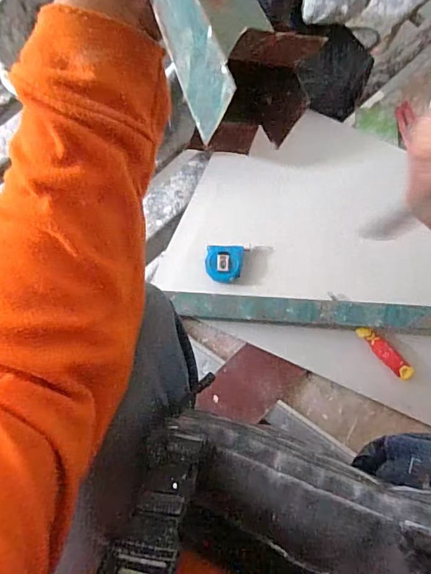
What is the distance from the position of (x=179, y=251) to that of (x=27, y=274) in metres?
0.50

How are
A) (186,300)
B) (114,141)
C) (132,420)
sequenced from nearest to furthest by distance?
1. (114,141)
2. (132,420)
3. (186,300)

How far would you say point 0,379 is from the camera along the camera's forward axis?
25.6cm

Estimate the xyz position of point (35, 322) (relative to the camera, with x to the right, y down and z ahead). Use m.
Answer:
(-0.105, 0.021, 0.261)

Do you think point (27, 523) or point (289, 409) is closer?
point (27, 523)

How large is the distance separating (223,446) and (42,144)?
0.747 feet

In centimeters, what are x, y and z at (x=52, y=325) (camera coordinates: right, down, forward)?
(-9.7, 2.3, 26.6)

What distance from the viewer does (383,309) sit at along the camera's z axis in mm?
658

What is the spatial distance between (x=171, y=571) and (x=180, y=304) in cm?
46.9

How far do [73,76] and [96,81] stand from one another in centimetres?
1.2

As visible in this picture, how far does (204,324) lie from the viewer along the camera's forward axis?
0.74 meters

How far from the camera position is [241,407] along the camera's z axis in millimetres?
696

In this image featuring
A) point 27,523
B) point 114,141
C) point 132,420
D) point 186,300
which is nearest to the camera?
point 27,523

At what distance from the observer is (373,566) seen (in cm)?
27.7

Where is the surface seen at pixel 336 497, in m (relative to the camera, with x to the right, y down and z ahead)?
(0.077, 0.133, 0.282)

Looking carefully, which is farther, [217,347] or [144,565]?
[217,347]

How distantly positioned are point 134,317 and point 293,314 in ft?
1.29

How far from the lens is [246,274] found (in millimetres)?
727

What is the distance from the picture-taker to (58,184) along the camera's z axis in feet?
0.79

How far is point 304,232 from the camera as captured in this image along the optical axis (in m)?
0.72

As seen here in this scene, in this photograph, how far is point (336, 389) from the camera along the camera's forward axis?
2.365 feet

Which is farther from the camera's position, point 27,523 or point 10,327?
point 10,327

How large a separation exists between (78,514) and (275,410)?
0.44m
